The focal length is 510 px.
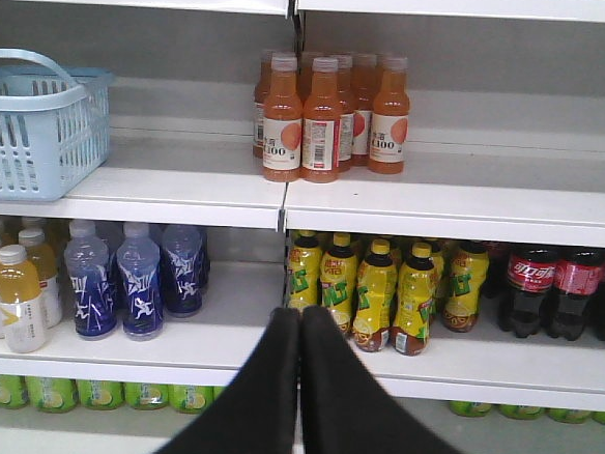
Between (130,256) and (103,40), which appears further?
(103,40)

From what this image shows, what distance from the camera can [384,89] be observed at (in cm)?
88.2

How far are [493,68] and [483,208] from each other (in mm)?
358

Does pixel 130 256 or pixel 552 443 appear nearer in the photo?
pixel 130 256

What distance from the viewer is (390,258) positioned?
34.39 inches

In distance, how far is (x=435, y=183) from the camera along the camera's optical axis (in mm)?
879

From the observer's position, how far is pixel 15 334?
0.86m

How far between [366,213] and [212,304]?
17.35 inches

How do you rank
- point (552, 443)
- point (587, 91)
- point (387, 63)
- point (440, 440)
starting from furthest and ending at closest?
point (552, 443) > point (587, 91) > point (387, 63) > point (440, 440)

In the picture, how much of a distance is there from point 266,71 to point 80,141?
0.34m

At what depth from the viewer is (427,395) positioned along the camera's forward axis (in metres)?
0.88

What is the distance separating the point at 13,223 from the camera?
3.076ft

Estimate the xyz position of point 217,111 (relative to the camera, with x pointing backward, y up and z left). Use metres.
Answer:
(-1.046, 0.237, 0.176)

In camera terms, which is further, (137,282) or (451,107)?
(451,107)

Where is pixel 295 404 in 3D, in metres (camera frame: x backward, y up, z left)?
(-0.084, -0.029, 0.001)

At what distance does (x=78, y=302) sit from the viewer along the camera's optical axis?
90.3cm

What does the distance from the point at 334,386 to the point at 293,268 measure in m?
0.86

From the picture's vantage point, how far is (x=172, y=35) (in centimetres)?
99.0

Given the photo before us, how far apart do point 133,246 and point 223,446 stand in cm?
85.7

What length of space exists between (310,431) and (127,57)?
1.05m

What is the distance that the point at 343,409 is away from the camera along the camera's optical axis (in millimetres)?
76

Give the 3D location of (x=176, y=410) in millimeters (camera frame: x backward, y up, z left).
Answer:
(-1116, -396, 271)

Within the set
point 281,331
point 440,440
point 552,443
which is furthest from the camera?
point 552,443
